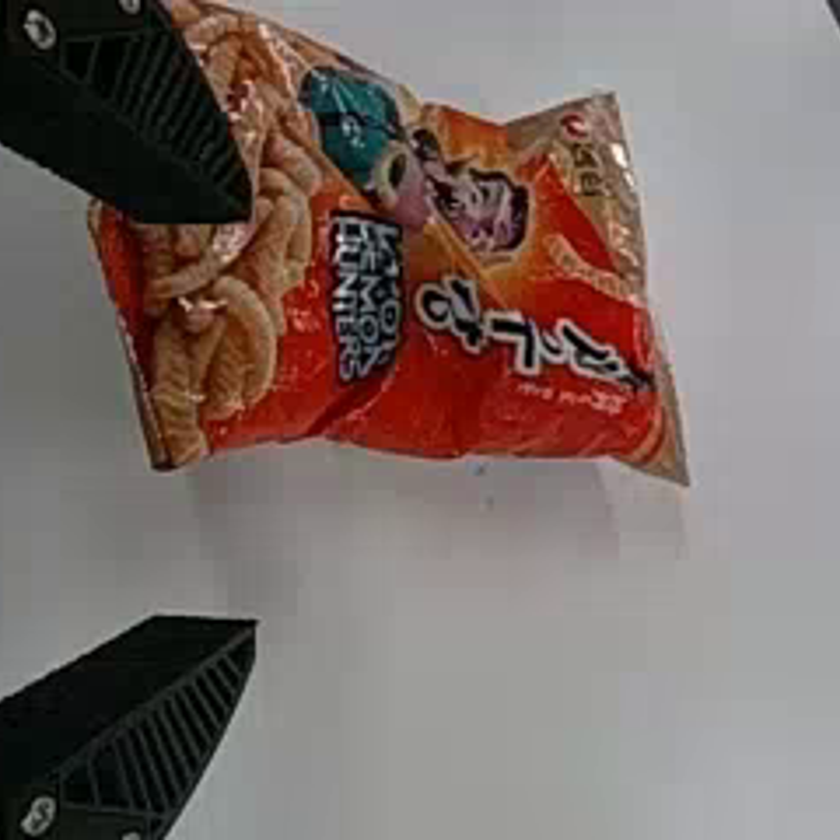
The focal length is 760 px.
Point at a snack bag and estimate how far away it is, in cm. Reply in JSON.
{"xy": [411, 320], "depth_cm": 23.2}
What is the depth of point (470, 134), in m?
0.27
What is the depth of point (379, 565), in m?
0.25
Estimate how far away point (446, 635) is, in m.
0.25
